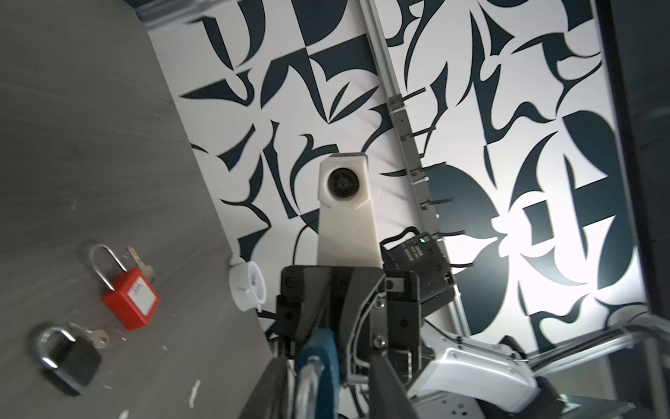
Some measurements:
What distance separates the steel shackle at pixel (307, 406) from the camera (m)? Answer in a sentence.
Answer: The distance between the lens and the steel shackle at pixel (307, 406) is 0.077 m.
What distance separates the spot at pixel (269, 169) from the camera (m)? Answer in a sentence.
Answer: The distance between the lens and the spot at pixel (269, 169) is 0.668 m.
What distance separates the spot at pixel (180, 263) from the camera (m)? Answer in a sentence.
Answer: The distance between the lens and the spot at pixel (180, 263) is 0.416 m.
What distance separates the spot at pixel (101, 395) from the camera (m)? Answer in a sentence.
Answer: The distance between the lens and the spot at pixel (101, 395) is 0.240 m.
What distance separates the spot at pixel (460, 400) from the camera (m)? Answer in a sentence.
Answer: The distance between the lens and the spot at pixel (460, 400) is 0.412 m.
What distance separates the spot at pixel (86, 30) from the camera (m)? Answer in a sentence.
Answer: The distance between the lens and the spot at pixel (86, 30) is 0.374 m.
